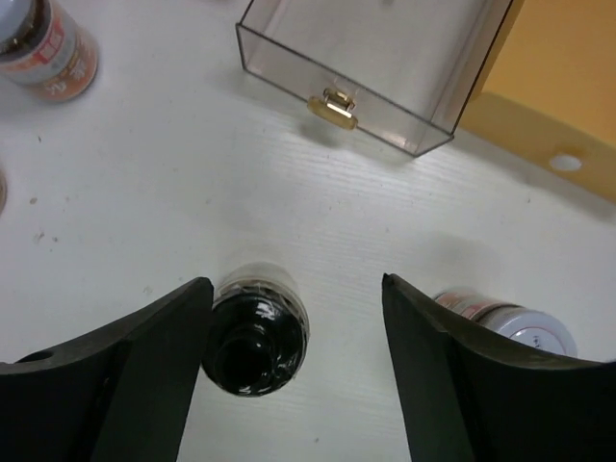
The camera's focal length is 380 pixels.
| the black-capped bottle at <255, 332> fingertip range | 0.041 m. |
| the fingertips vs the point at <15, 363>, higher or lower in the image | Higher. |
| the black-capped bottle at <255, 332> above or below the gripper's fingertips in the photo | Below. |
